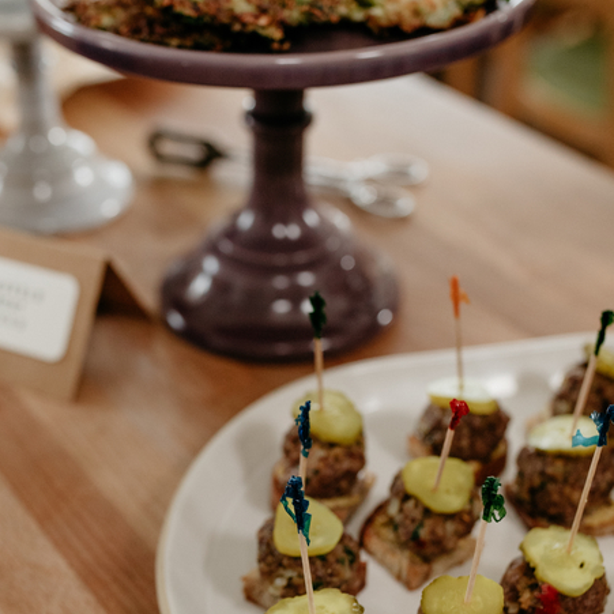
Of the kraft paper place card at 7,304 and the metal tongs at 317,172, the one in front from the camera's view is the kraft paper place card.
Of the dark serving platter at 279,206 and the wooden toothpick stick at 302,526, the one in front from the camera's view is the wooden toothpick stick.
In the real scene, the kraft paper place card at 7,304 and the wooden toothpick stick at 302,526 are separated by 23.3cm, point to point.
